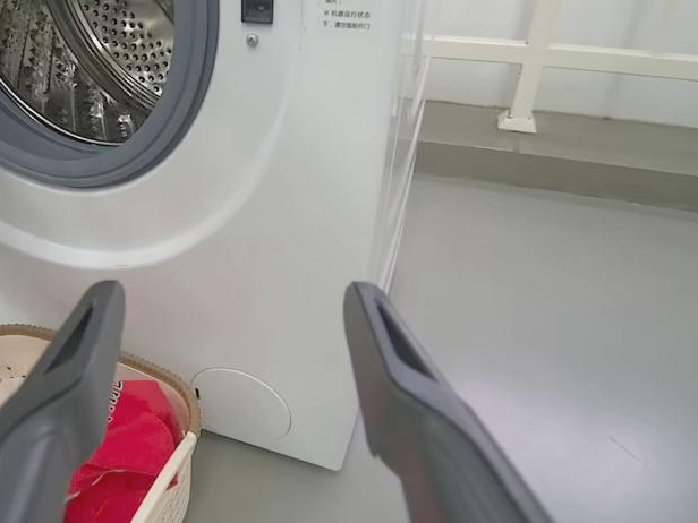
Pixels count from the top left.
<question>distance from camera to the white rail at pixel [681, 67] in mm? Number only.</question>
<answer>1319</answer>
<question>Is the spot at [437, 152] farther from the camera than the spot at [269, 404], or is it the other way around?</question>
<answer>spot at [437, 152]</answer>
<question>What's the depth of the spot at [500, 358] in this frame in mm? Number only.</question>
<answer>882</answer>
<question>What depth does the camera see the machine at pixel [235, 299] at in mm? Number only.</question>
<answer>530</answer>
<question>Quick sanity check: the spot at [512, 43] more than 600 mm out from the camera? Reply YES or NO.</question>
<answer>YES</answer>
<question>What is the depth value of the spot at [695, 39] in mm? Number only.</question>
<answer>1320</answer>
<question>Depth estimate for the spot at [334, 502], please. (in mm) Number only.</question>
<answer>642</answer>
